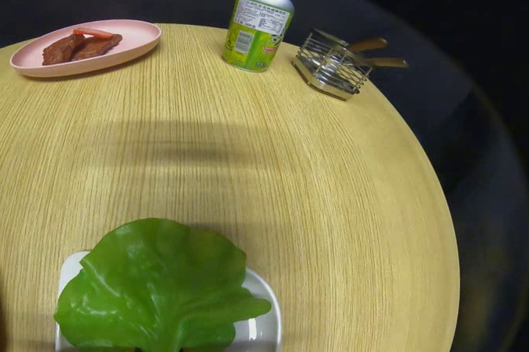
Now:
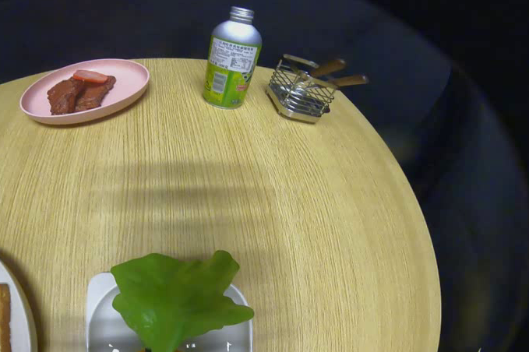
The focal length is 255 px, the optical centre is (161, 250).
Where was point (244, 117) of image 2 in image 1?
[270, 82]
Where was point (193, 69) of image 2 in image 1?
[211, 35]
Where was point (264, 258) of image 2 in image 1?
[297, 243]
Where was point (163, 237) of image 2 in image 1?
[167, 205]
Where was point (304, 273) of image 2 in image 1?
[341, 267]
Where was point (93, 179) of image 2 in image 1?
[83, 132]
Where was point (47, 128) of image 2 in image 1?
[36, 82]
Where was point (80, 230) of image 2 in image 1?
[58, 193]
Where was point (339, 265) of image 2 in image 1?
[377, 259]
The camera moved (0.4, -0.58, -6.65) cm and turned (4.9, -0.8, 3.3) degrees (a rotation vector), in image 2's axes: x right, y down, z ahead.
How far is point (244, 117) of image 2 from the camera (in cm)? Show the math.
In image 1: (270, 82)
Lens distortion: too large to triangulate
Depth ≈ 31.8 cm
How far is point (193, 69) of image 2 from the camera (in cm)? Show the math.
In image 1: (211, 35)
Lens distortion: too large to triangulate
Depth ≈ 38.5 cm
